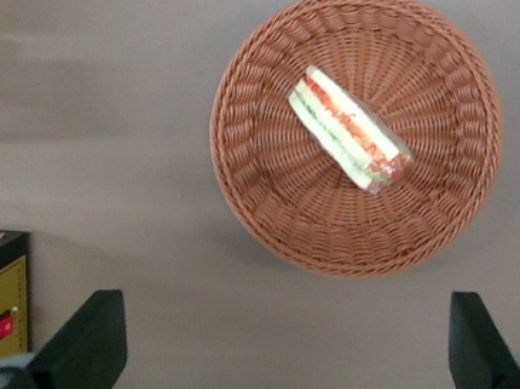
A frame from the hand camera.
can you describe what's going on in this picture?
a wrapped sandwich is lying in a woven basket on a plain grey surface, seen from above. two dark gripper fingers poke in at the bottom, and part of a yellow and black object with a bit of red shows at the left edge.
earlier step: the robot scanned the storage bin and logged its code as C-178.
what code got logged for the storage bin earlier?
the storage bin's code was logged as C-178.
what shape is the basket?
round, like a shallow bowl
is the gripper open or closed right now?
it's open, with the two fingers spread wide apart.
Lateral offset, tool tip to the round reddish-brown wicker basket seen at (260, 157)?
left: 6.4 centimetres
